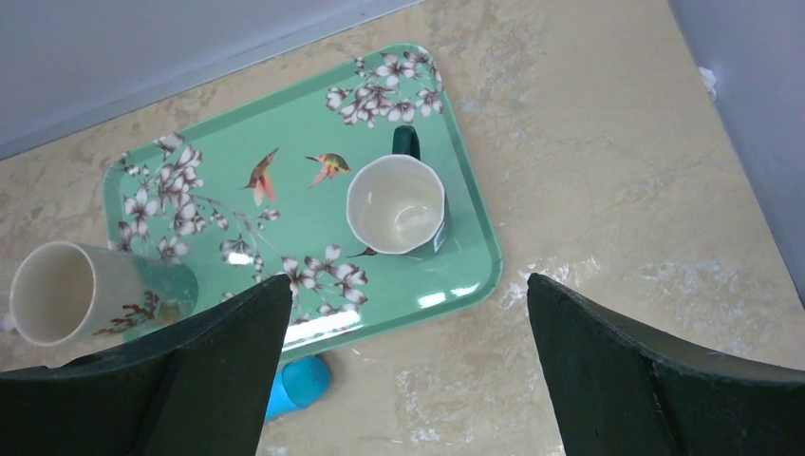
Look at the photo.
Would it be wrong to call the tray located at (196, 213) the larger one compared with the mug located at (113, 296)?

No

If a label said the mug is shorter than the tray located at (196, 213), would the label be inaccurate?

No

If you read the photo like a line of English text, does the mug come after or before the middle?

Before

